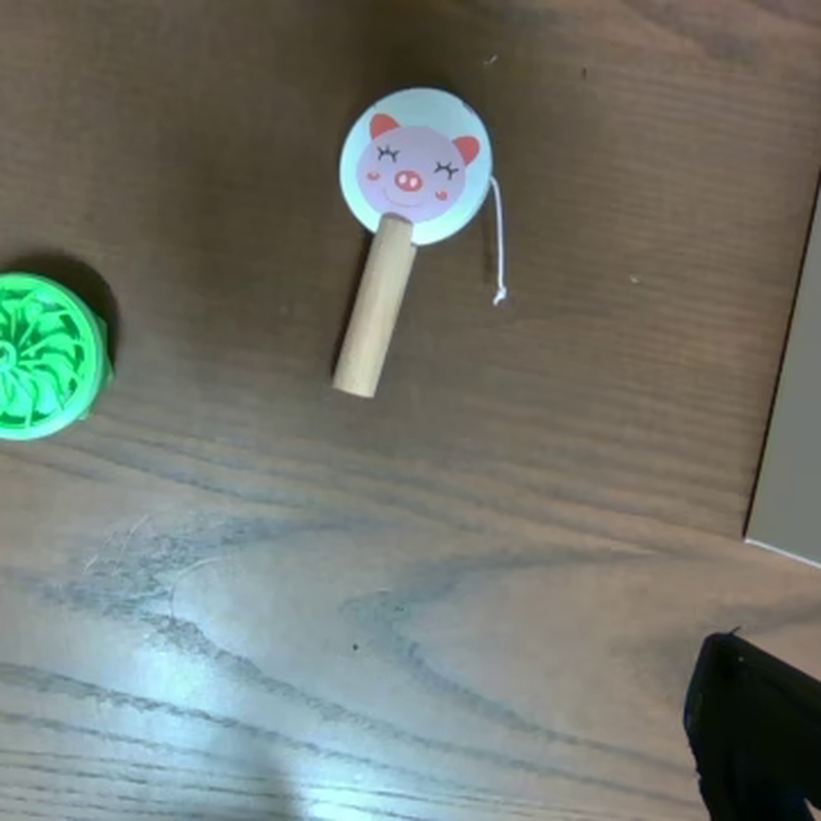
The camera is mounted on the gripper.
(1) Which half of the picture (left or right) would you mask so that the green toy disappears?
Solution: Left
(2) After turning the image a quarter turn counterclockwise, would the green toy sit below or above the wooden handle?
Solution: Below
